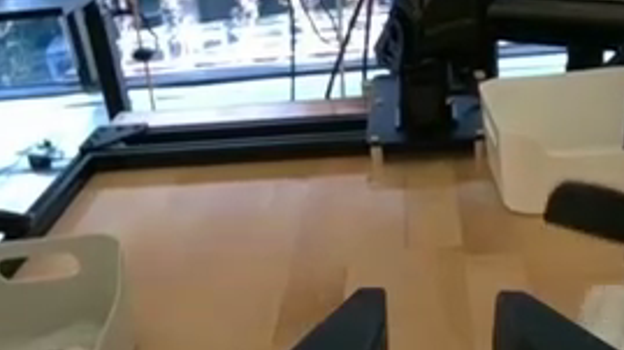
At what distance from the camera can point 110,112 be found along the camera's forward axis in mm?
2419

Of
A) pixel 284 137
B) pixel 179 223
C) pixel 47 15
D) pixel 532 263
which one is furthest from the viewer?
pixel 47 15

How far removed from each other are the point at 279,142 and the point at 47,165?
2.466m

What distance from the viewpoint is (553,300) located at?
531mm

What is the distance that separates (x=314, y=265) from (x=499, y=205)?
179 mm

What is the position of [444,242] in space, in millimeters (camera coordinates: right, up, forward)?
(111, -56, 619)

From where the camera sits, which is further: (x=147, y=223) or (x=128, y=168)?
(x=128, y=168)

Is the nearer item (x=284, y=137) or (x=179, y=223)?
(x=179, y=223)

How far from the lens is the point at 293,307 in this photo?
56.4 centimetres

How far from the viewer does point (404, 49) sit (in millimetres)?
735

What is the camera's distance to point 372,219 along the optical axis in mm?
670

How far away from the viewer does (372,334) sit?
87 mm

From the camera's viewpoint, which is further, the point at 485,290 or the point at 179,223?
the point at 179,223

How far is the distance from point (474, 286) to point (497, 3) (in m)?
0.583

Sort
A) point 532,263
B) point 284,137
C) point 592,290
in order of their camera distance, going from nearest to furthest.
point 592,290, point 532,263, point 284,137

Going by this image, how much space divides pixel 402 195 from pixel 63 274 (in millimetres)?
310

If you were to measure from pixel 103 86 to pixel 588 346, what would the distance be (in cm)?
241.2

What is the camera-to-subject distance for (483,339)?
0.502 meters

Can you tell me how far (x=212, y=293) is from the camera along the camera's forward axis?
1.952 feet

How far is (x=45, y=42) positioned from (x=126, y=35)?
1.107 metres

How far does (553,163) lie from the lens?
0.608 metres

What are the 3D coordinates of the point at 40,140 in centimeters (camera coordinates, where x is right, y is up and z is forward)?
(-115.0, 14.6, 329.6)

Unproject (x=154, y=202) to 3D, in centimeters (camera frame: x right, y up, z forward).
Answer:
(-15.3, -2.8, 75.1)
